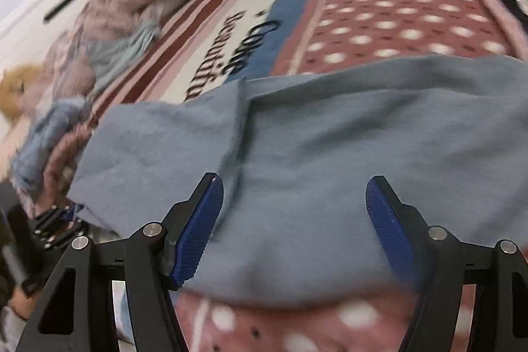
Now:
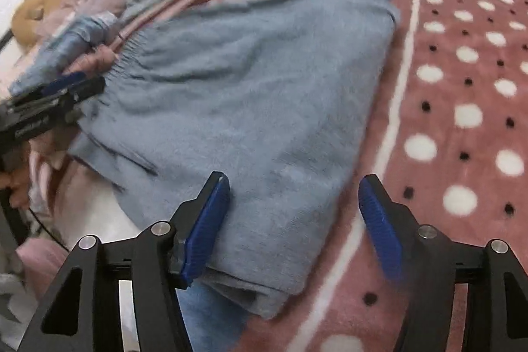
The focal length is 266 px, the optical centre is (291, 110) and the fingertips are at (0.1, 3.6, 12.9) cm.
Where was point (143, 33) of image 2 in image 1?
[110, 110]
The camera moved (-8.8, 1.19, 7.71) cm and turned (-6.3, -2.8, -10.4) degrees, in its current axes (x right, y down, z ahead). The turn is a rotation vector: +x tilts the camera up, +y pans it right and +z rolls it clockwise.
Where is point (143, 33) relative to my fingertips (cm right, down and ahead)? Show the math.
Match in image 1: (110, 110)
Lens distortion: too large to triangulate
Depth ≈ 25.4 cm
Right of the camera ≈ -16.4 cm
Down from the camera ≈ -8.6 cm
Offset = (right, down, depth) - fingertips = (-16.4, -8.6, 25.4) - (0.1, 3.6, 12.9) = (-16.5, -12.2, 12.5) cm
Between the fingers? no
